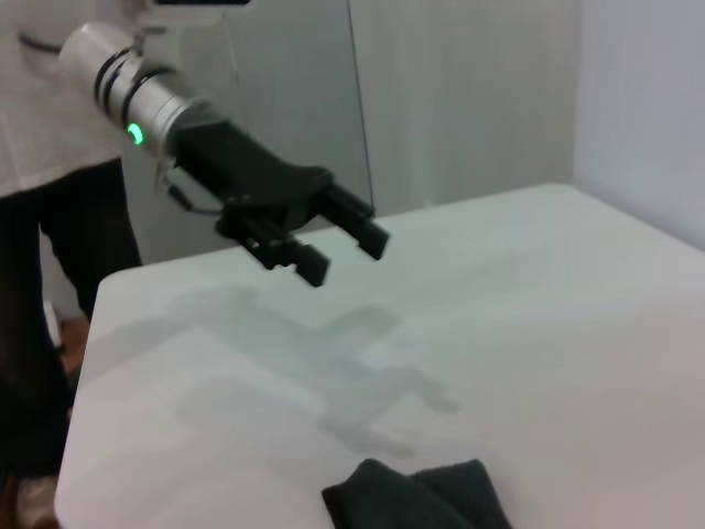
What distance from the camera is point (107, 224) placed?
1397mm

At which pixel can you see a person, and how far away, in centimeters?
(22, 320), 130.3 centimeters

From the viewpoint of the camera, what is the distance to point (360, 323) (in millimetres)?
611

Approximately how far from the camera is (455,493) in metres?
0.403

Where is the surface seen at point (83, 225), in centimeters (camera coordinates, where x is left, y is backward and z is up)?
(56.4, -137.0, 8.4)

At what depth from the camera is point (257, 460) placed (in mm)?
463

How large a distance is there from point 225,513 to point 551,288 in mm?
361

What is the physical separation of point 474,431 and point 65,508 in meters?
0.276

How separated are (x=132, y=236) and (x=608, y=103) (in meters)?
1.071

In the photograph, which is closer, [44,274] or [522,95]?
[522,95]

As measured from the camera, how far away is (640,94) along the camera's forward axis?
2.309 ft

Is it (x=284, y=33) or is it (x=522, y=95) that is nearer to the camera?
(x=522, y=95)

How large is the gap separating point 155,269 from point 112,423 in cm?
28.4

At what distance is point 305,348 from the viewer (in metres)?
0.585

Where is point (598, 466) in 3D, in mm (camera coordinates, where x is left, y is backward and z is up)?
(-149, -421, -125)

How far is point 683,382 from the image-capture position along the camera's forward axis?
484mm

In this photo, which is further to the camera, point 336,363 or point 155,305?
point 155,305

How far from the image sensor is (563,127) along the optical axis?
853 mm
